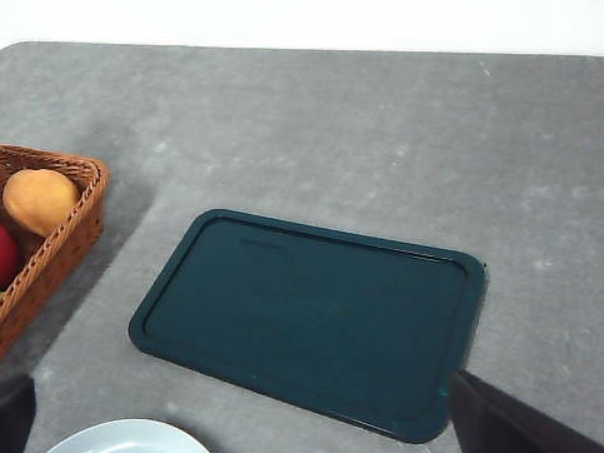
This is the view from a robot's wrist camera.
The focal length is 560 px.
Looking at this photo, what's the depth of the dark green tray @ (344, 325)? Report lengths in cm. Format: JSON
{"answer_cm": 44.6}
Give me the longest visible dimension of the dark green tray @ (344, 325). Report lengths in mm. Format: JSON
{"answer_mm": 267}
